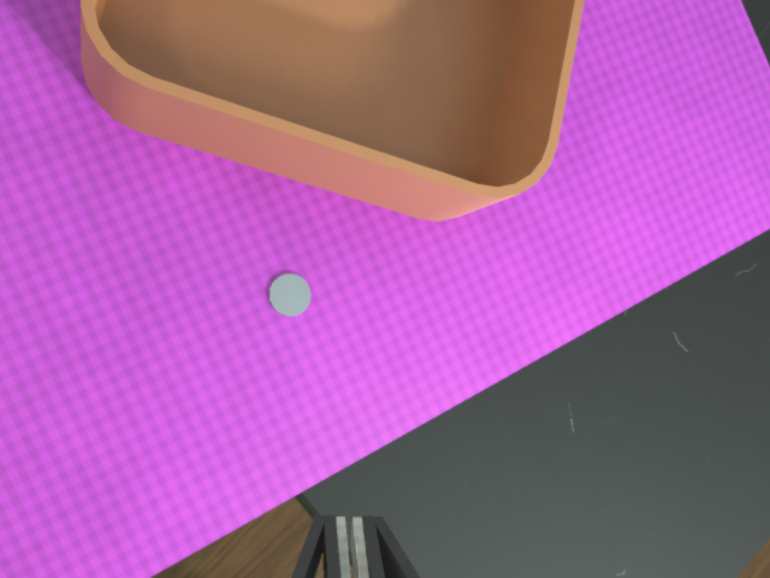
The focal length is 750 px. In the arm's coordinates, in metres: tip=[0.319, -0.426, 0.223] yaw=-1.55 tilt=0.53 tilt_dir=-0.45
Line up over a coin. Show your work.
Coin: at (289, 295)
Going straight down, the gripper lands at: (164, 407)
Error right in the image: about 0.065 m
Error up in the image: about 0.061 m
Image right, in the arm's axes = (cos(yaw), sin(yaw)) = (cos(-1.55), sin(-1.55)) = (0.021, -1.000)
Image up, in the arm's axes = (-sin(yaw), cos(yaw)) = (1.000, 0.021)
Move = error right * image right + error up * image up = 0.065 * (0.021, -1.000) + 0.061 * (1.000, 0.021) = (0.062, -0.064) m
New position = tip + move = (0.319, -0.426) + (0.062, -0.064) = (0.381, -0.490) m
Distance to move = sqrt(0.062^2 + (-0.064)^2) = 0.089 m
Lined up before moving (within 0.02 m)? 0.089 >= 0.02, so no
